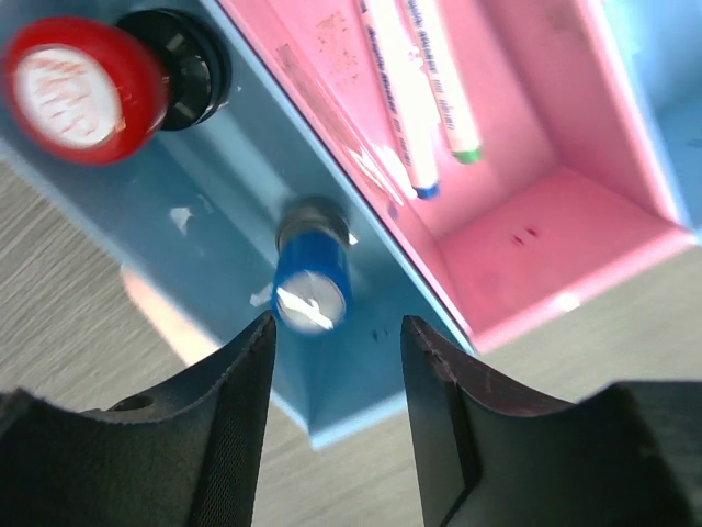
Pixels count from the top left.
**Which is closer to where the photo was taken from, the spot at pixel x=627, y=146 or the black red-topped stamp at pixel x=82, y=82?**
black red-topped stamp at pixel x=82, y=82

**Check: the pink tray at pixel x=548, y=220 nearer than 0.09 m to camera? True or false?**
False

**The spot at pixel x=521, y=113 vs the spot at pixel x=202, y=324: is the first one farther from the camera? True or false?**
True

